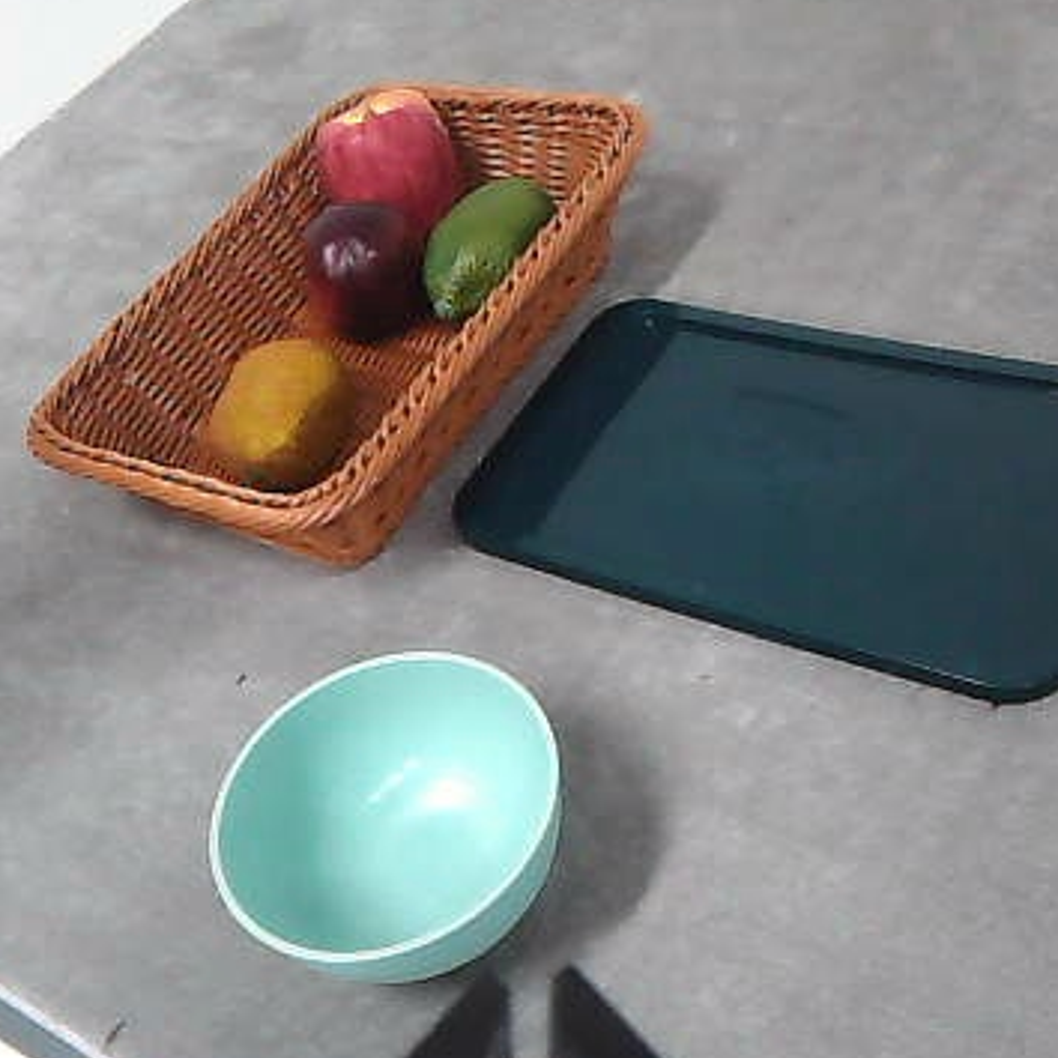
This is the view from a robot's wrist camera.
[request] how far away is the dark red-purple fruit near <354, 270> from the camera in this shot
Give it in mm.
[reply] Roughly 631 millimetres from the viewpoint.
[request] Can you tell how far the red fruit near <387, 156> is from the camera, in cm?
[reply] The red fruit near <387, 156> sits about 66.1 centimetres away.
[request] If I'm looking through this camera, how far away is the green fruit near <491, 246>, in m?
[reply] Roughly 0.616 metres from the viewpoint.
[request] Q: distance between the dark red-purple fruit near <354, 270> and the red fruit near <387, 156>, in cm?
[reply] Looks like 7.2 centimetres.
